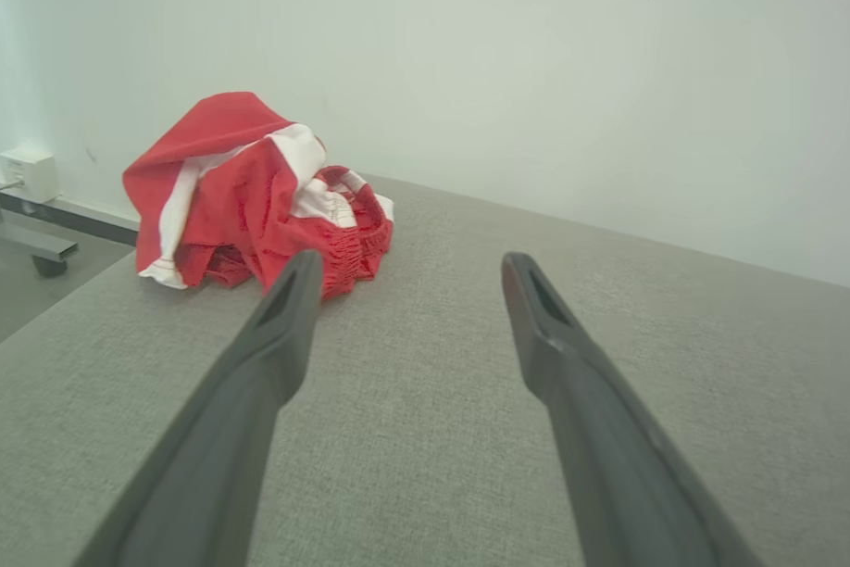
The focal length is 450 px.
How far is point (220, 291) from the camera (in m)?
0.312
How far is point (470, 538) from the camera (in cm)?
19.5
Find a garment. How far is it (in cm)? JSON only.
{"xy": [241, 197], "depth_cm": 27.7}
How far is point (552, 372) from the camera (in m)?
0.078
